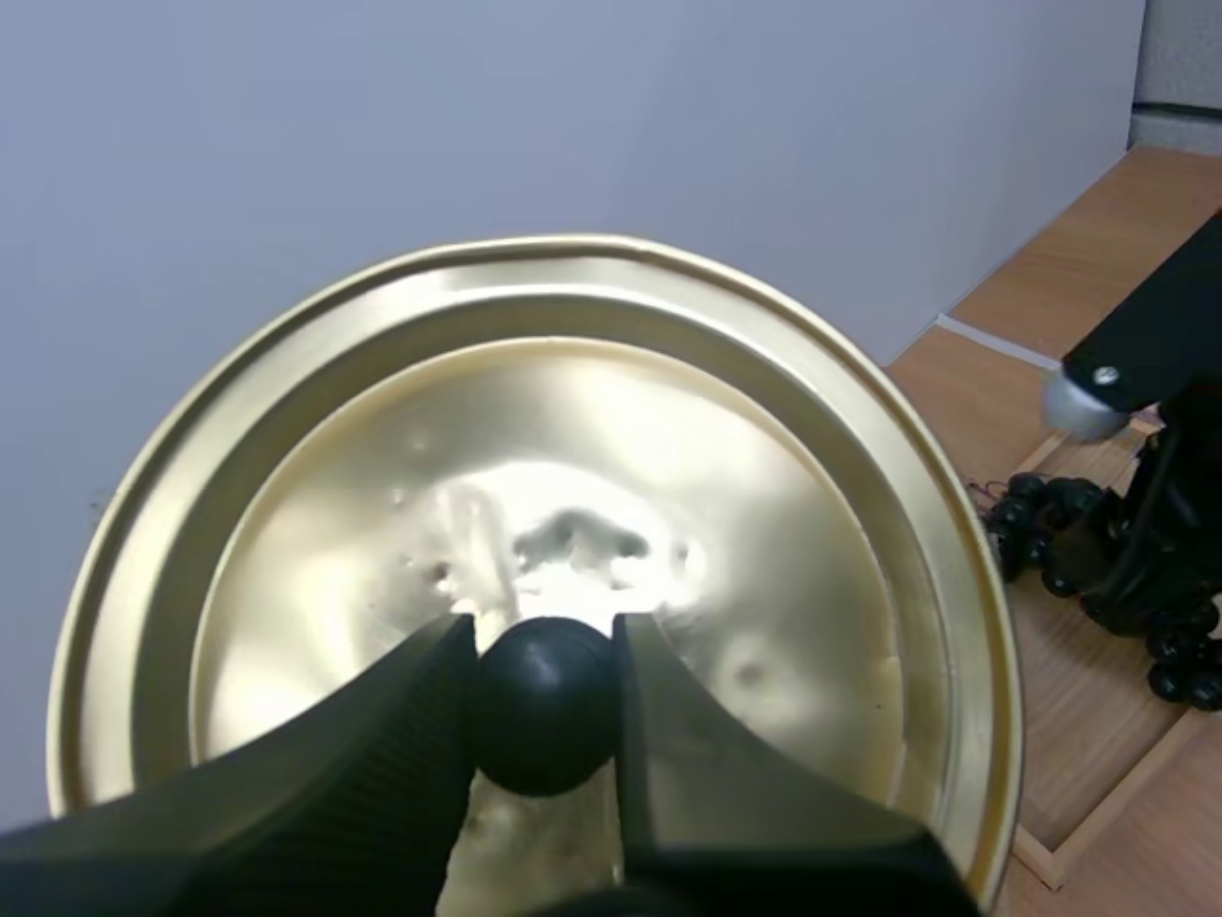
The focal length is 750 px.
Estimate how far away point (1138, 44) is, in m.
0.59
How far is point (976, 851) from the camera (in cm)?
12.9
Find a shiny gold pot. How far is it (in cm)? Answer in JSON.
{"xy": [592, 428], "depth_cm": 15.3}
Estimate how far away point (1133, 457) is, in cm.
47.6
